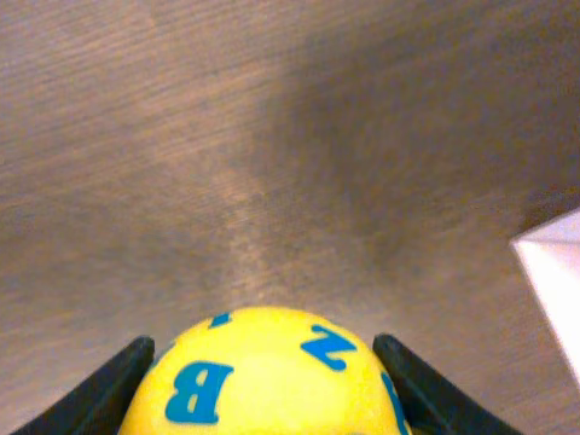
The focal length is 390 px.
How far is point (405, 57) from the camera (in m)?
0.15
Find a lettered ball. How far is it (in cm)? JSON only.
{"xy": [207, 388], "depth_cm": 6.9}
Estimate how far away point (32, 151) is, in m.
0.16
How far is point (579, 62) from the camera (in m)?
0.15
